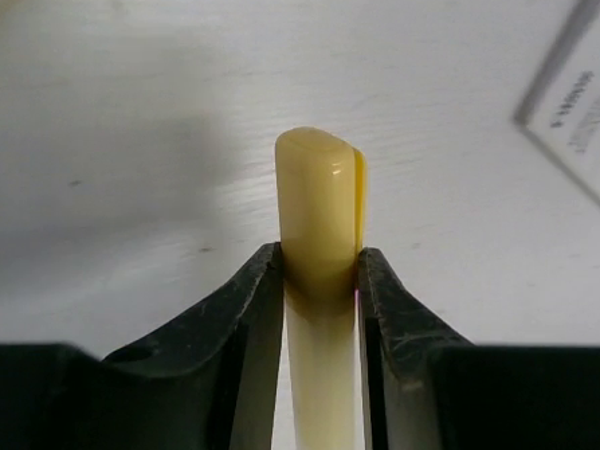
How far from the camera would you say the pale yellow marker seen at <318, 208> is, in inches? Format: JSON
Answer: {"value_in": 5.0}
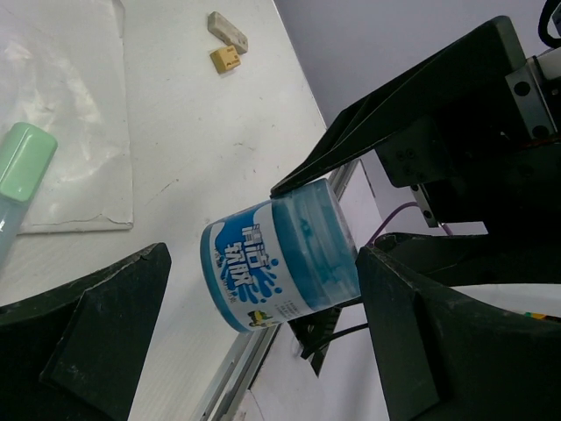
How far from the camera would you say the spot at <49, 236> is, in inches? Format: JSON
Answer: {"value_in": 8.3}
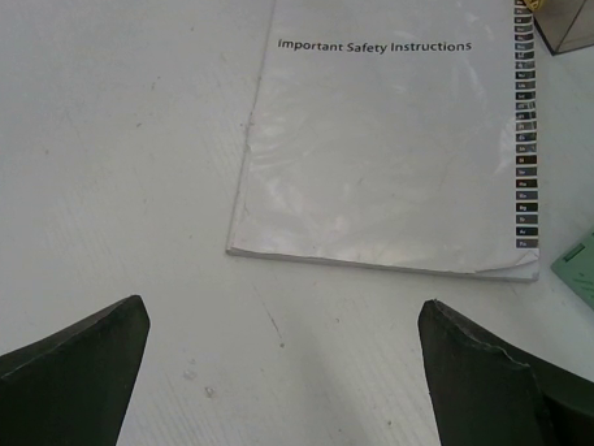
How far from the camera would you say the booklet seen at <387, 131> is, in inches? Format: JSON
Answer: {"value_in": 13.1}
